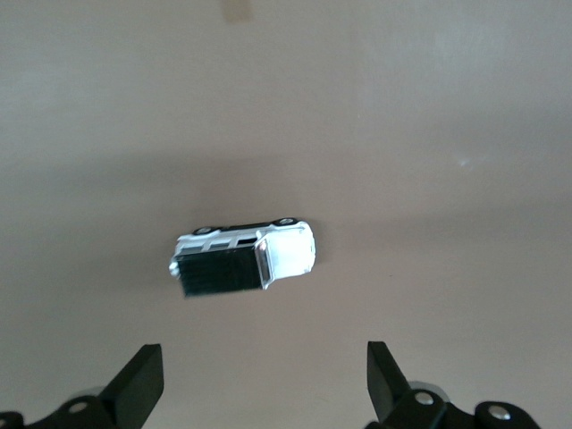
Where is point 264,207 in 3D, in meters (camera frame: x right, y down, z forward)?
(-0.023, -0.010, 0.328)

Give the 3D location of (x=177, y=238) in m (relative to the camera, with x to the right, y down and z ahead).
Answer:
(-0.108, 0.019, 0.337)

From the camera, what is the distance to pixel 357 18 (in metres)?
0.274

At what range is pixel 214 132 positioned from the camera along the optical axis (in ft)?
0.993

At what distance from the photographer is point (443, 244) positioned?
34.4 cm

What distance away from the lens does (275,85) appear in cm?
29.0

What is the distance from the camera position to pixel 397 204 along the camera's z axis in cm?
32.9

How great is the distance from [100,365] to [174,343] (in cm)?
9.1

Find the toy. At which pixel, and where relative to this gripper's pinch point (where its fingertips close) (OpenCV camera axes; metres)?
[244, 261], offset (-0.026, -0.027, 0.117)

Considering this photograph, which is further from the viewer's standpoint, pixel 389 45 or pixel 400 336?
pixel 400 336

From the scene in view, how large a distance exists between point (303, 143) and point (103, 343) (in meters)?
0.306

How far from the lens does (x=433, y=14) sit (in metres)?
0.275

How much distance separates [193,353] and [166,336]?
0.117 ft

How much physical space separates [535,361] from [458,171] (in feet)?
0.847

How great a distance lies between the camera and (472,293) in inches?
14.35

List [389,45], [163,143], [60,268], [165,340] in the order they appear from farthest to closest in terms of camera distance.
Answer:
[165,340]
[60,268]
[163,143]
[389,45]

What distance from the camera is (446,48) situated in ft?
0.930

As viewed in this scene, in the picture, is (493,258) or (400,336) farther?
(400,336)
